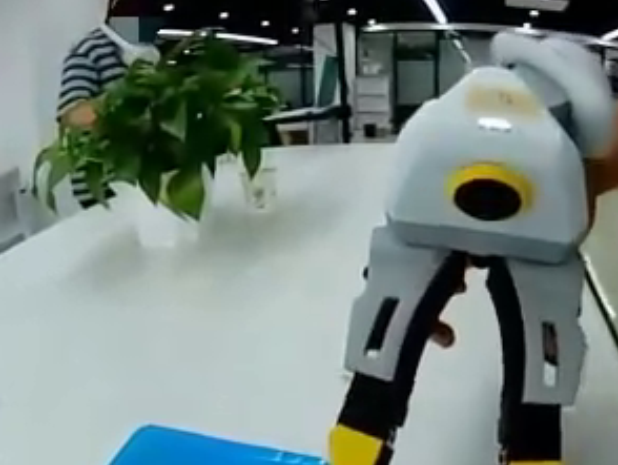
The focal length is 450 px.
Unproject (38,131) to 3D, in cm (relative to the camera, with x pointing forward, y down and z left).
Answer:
(262.9, -79.6, 187.5)

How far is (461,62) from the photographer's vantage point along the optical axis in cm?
576.1

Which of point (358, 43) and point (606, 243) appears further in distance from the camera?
point (358, 43)

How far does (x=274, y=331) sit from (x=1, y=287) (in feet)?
1.986

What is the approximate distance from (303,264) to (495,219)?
452 millimetres

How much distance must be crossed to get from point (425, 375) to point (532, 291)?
0.198 meters

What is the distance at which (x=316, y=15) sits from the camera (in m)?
1.893

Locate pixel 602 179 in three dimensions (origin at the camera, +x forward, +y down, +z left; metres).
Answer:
(0.219, -0.039, -0.167)

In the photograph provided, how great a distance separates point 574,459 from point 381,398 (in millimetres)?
175

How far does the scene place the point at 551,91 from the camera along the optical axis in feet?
0.446

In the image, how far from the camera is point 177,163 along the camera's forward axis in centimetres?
61.3

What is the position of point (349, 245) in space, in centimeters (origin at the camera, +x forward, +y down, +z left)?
(63.9, 1.8, -5.9)

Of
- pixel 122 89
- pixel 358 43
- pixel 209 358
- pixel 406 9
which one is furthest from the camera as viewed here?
pixel 358 43

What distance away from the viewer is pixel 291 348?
1.292 feet

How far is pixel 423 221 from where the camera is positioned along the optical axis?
0.525ft

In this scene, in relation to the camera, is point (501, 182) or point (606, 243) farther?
point (606, 243)

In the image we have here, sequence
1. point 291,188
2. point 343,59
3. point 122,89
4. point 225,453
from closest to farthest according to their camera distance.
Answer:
1. point 225,453
2. point 122,89
3. point 291,188
4. point 343,59

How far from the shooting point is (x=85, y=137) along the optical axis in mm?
611

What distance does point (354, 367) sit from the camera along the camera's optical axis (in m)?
0.168

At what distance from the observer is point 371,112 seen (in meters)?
6.343

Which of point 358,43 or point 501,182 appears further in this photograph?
point 358,43

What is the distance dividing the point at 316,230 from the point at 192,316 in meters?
0.302

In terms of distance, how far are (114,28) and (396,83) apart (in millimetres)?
5340
